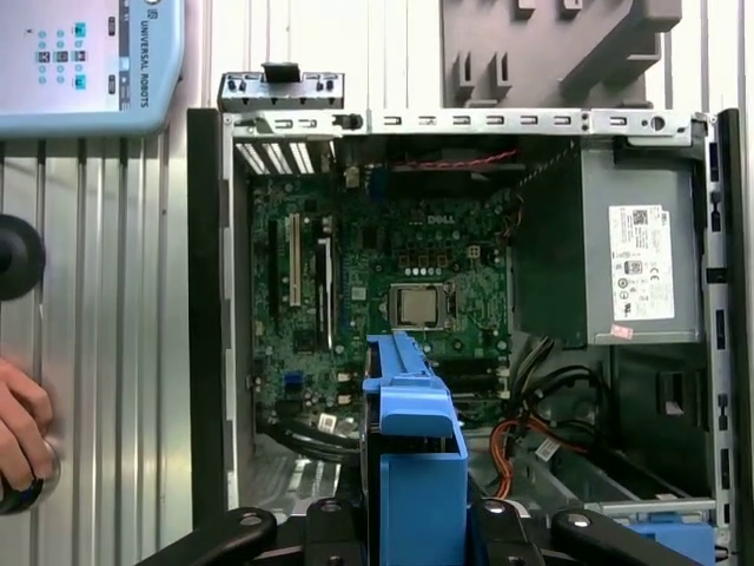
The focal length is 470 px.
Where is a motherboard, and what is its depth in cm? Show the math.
Position in the image: (351, 264)
Edges: (252, 295), (506, 298)
Apparent size = √((506 - 252)² + (298 - 295)²) = 254 px
True size ≈ 24.3 cm
Depth = focal length × true size / apparent size = 470 × 24.3 / 254 = 45.0 cm
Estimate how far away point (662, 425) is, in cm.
37.9
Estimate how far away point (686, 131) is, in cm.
30.4
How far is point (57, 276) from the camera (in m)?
0.452
